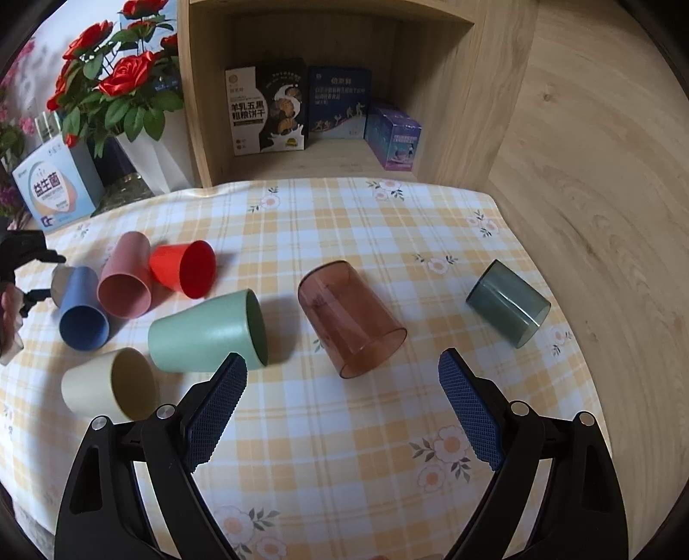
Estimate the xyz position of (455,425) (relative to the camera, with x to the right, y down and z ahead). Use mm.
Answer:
(114, 137, 218)

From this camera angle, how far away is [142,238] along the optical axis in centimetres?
28.1

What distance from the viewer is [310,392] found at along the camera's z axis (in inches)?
9.22

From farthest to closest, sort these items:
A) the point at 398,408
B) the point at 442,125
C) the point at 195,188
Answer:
the point at 195,188 > the point at 442,125 > the point at 398,408

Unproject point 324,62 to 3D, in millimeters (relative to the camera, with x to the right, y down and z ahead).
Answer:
(-39, -573, 502)

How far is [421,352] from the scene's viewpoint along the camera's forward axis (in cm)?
26.8

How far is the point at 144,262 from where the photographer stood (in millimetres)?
253

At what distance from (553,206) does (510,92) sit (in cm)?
22.2

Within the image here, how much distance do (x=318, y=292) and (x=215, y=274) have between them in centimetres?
14.9

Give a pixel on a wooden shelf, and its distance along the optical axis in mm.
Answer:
[323,86], 512 mm

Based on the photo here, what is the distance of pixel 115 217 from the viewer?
14.60 inches

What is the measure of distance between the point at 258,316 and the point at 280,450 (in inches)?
5.03

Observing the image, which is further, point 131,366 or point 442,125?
point 442,125

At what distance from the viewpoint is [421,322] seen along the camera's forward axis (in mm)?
290

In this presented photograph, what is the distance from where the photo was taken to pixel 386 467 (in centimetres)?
19.3

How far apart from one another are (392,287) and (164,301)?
0.926 ft

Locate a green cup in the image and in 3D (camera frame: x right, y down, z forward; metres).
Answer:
(206, 331), at (-0.107, 0.036, 0.194)

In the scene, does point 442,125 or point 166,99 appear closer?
point 166,99

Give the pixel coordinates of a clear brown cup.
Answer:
[349, 318]

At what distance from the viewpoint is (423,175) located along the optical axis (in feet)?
1.651

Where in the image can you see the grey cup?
(60, 280)
